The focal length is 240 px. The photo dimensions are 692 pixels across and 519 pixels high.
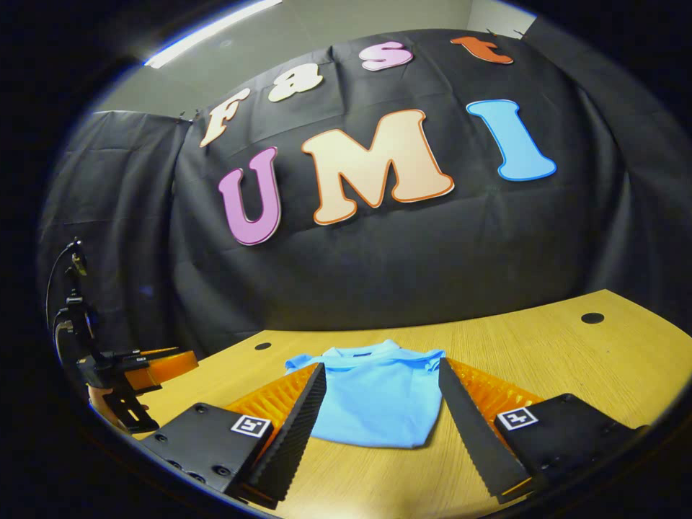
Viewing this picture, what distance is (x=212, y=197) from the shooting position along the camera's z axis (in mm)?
728

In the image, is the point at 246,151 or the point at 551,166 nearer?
the point at 551,166

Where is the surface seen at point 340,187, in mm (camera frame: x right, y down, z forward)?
(-18, -205, 560)

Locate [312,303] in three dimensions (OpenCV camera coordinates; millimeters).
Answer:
(-98, 142, 648)

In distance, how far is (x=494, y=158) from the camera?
422 mm

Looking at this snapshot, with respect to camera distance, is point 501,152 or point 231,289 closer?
point 501,152

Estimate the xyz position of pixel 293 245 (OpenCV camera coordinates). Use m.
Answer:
(-0.145, -0.044, 0.627)

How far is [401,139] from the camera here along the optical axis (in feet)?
1.644

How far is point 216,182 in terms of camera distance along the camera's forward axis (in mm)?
717

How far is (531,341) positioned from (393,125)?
0.654 m

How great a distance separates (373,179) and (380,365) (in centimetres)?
46.7

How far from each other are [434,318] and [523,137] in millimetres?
605

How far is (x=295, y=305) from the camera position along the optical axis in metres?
0.670

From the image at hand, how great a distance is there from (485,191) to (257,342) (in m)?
0.782

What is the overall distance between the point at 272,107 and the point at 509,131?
0.768 m

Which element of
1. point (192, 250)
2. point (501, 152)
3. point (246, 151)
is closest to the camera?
point (501, 152)

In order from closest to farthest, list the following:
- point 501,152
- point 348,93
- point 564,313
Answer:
1. point 564,313
2. point 501,152
3. point 348,93

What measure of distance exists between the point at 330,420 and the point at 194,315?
0.879m

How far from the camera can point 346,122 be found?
55.0cm

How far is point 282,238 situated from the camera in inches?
25.01

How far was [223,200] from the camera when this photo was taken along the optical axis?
70.5 cm

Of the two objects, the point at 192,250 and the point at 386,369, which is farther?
the point at 192,250

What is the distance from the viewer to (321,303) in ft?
2.088
